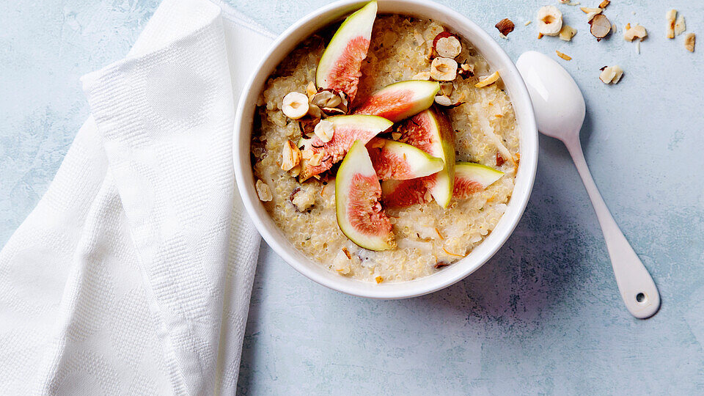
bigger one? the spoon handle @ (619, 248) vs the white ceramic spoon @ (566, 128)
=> the white ceramic spoon
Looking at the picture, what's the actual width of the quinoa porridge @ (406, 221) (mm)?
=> about 121 mm
